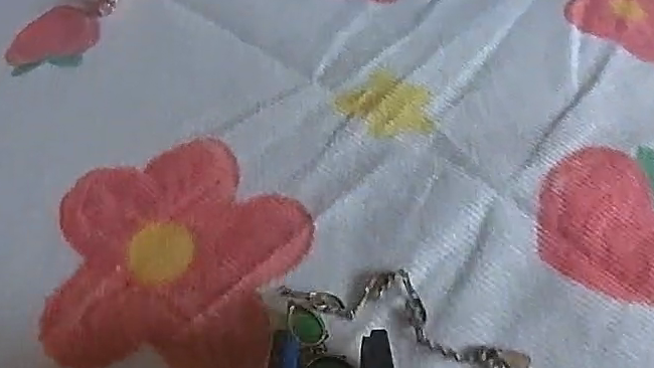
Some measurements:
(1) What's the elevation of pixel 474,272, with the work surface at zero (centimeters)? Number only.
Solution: 0.0
